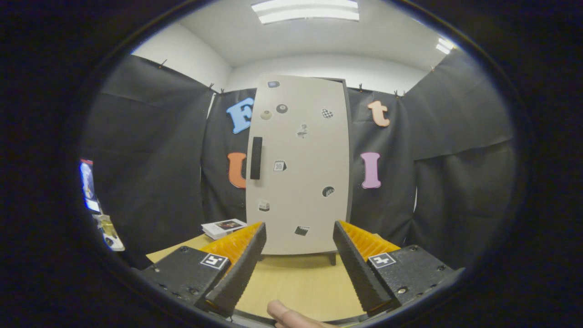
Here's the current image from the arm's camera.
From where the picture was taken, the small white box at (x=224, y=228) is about 71.9 cm away.
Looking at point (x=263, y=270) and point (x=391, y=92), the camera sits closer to point (x=263, y=270).
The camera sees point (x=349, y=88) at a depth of 105.8 cm.
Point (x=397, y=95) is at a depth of 97.6 cm.
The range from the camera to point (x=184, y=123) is 89.7 cm.
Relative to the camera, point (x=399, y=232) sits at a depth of 93.1 cm.
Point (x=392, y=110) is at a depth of 98.3 cm.
